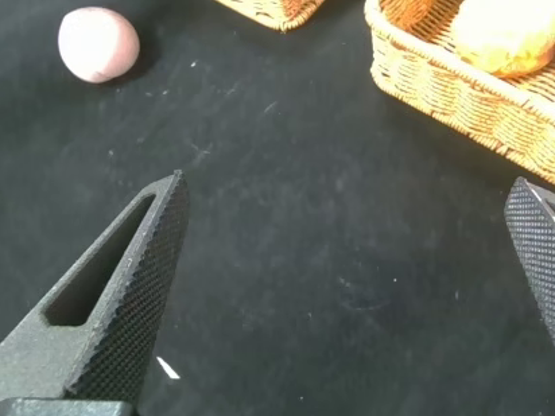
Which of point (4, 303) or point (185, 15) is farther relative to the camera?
point (185, 15)

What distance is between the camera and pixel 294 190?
333 mm

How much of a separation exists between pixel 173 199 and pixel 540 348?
0.807ft

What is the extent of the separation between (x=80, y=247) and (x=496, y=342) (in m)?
0.318

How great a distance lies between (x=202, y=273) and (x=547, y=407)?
0.238 meters

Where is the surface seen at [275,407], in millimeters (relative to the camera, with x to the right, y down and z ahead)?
(-1, 126, 276)

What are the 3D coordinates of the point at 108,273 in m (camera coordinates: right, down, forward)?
(-0.037, 0.015, 0.101)

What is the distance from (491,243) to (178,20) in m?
0.357

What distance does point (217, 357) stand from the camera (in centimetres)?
29.7

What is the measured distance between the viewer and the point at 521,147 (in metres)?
0.282

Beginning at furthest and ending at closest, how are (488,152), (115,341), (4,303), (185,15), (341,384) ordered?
1. (185,15)
2. (4,303)
3. (488,152)
4. (341,384)
5. (115,341)

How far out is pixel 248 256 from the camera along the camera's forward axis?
0.321m

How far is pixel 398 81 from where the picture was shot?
32.3cm

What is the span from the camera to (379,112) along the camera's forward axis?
342 mm

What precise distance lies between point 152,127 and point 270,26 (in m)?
0.140

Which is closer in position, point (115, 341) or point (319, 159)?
point (115, 341)

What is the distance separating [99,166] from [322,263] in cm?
21.8

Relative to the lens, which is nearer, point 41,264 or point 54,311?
point 54,311

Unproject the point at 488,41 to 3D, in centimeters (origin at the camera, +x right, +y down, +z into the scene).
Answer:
(14.8, -11.7, 29.5)

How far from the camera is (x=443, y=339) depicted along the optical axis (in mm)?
269

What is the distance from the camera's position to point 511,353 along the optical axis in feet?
0.837

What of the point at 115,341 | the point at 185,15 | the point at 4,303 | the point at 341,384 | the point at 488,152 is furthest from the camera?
the point at 185,15

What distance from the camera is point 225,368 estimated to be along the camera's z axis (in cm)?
29.3
